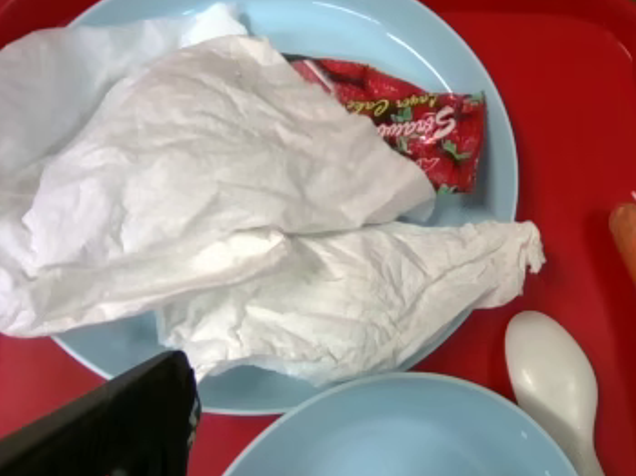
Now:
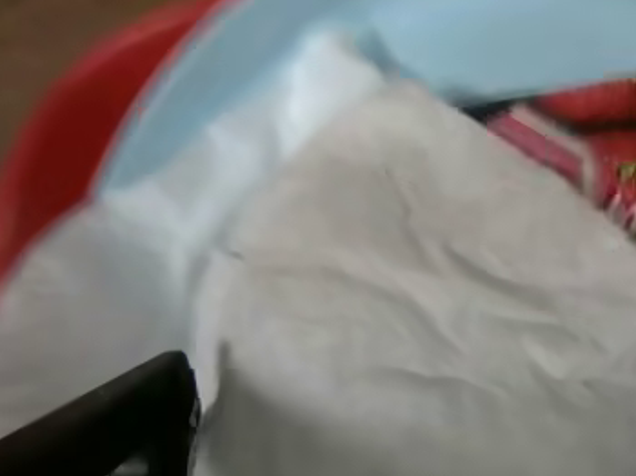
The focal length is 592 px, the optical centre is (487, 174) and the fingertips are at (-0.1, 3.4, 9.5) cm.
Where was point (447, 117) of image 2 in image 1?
[273, 53]
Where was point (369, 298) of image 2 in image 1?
[212, 92]
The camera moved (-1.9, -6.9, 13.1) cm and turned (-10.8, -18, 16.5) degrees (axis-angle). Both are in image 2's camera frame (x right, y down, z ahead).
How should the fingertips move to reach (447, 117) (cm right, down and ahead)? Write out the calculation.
In image 1: (273, 53)
Lens distortion: small
With the camera's turn undone = (273, 53) rotated by (10.8, 18, -16.5) degrees = (420, -16)
Disparity in y = -16 − 117 = -133 px
Pixels from centre = -16 − 174 = -190 px
Depth = (focal length × move down − pixels from centre × move ahead) / disparity = (592 × (-6.9) − (-190) × 13.1) / (-133) = (-4084.8 − (-2489)) / (-133) = -1595.8 / (-133) = 12.0 cm
Right of the camera = (x − centre x) × depth / focal length = (447 − 487) × 12.0 / 592 = -0.8 cm
Down from the camera = (y − centre y) × depth / focal length = (117 − 174) × 12.0 / 592 = -1.2 cm
From the fingertips = (right, down, depth) − fingertips = (-0.8, -1.2, 12.0) − (-0.1, 3.4, 9.5) = (-0.7, -4.6, 2.5) cm
Between the fingers? no
